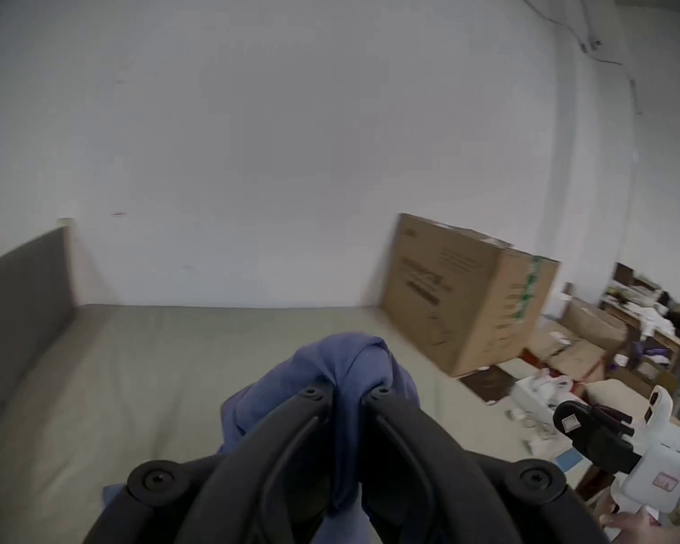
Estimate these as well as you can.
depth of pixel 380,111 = 1003 mm
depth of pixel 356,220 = 1161 mm
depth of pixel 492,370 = 895 mm
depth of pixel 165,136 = 746 mm
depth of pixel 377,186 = 1135 mm
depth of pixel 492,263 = 727 mm
